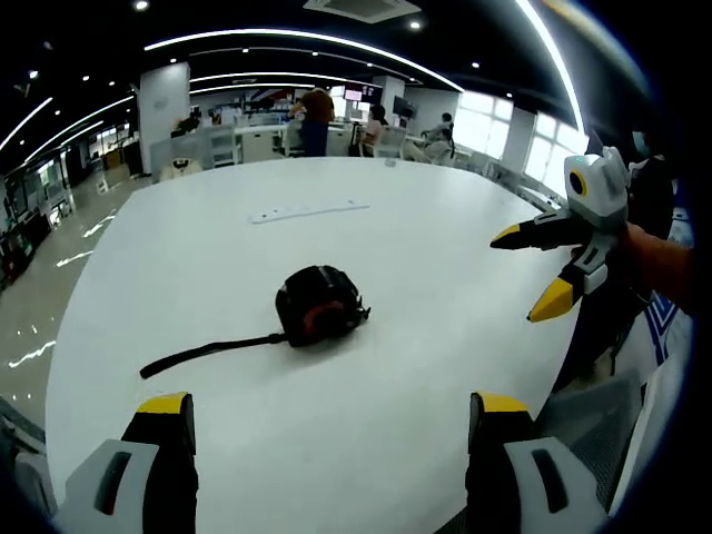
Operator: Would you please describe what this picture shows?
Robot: A rounded black object with a strap, which looks like a tape measure, lies on a white table in an office, with yellow-tipped gripper fingers in the foreground, another gripper at the right, and people in the background.
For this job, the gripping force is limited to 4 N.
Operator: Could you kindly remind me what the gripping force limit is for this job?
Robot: The gripping force limit is 4 N.
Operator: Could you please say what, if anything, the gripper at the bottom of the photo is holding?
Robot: Nothing, its jaws are empty.
Operator: Could you estimate how far the tape measure seen at <320, 306> is from the camera? Use cm. No need to be exact.
Robot: Roughly 23 cm.
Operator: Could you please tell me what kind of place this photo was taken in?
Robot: It was taken in an indoor, office-like room with desks and ceiling lights.
